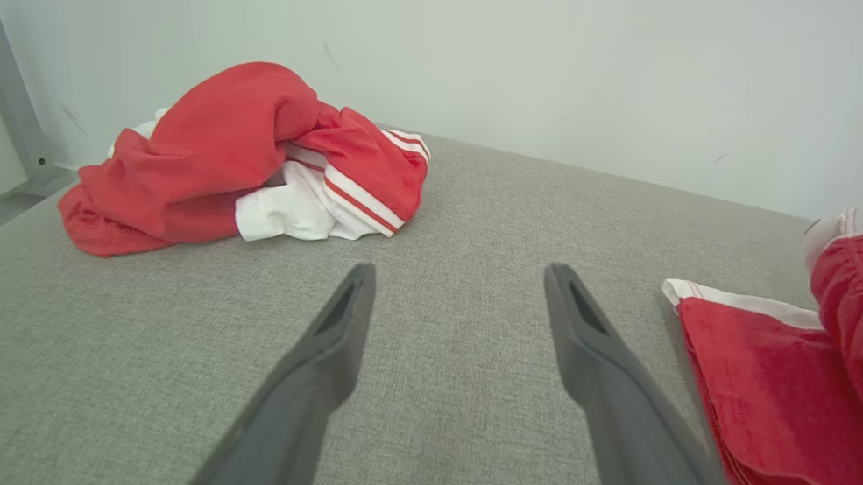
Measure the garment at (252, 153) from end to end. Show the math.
Physical size ≈ 19.2 cm
Edges: (99, 164), (422, 142)
Apparent size = √((422 - 99)² + (164 - 142)²) = 324 px
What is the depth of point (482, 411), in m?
0.190
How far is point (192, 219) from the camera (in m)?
0.228
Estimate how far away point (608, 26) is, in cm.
51.3
